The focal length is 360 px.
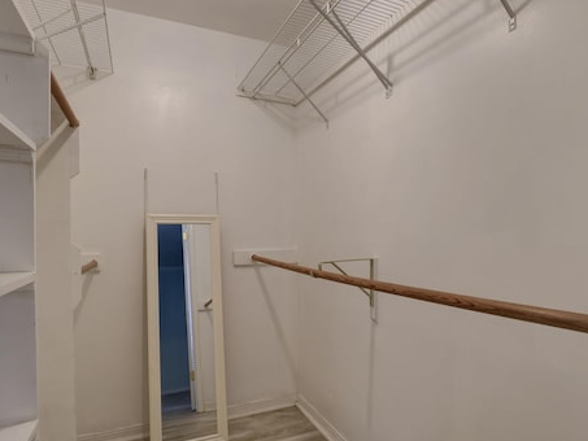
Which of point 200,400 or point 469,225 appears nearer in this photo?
point 469,225

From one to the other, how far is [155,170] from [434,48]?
1764mm

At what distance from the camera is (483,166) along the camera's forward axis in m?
1.23

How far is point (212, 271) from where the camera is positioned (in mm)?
2424

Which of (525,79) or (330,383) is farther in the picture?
(330,383)

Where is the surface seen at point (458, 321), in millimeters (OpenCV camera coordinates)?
(637, 388, 1309)

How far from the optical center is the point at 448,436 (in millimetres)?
1334

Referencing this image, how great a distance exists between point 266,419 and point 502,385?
1.76 m

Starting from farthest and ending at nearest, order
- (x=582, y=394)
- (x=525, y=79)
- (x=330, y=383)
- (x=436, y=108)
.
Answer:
(x=330, y=383), (x=436, y=108), (x=525, y=79), (x=582, y=394)

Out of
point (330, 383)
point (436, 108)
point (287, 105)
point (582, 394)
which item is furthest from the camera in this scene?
point (287, 105)

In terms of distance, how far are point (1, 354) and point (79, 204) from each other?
1.57 m

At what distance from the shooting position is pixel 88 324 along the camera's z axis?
2248 millimetres

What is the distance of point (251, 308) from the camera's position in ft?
8.43

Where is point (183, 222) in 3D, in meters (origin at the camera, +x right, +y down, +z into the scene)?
(-0.70, 0.02, 2.40)

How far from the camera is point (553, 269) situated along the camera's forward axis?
996 millimetres

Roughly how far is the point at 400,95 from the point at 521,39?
574 millimetres

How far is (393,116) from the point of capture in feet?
5.53

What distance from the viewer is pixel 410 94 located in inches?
62.3

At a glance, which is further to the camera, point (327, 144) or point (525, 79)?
point (327, 144)

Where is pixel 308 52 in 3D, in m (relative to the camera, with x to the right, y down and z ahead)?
(0.09, -0.97, 2.13)

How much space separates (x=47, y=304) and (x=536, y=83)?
5.97ft

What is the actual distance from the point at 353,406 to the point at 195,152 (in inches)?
73.7

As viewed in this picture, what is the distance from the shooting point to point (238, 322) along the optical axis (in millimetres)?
2534
